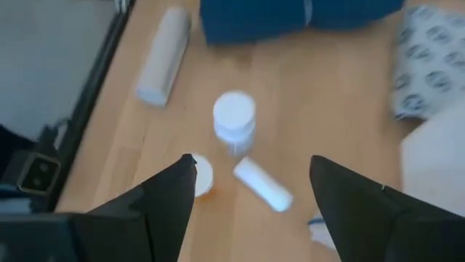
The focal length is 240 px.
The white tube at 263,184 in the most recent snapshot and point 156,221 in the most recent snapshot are 236 millimeters apart.
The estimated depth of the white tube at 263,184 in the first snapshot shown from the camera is 289 millimeters.
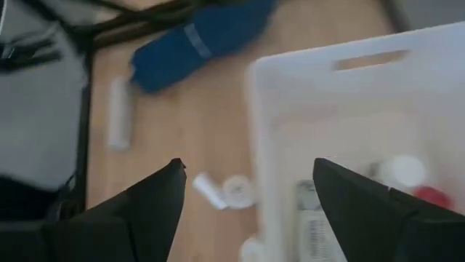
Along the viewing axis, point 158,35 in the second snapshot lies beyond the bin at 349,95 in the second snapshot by 225 millimeters.
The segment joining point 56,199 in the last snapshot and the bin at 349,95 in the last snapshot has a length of 628 millimeters.
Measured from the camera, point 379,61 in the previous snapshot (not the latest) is 377 millimeters away.
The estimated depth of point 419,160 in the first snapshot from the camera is 282 millimeters.
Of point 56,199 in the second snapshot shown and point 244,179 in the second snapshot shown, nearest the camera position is point 244,179 in the second snapshot shown.
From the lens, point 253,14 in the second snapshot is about 490 millimeters away.
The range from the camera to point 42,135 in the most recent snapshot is 584 millimeters.
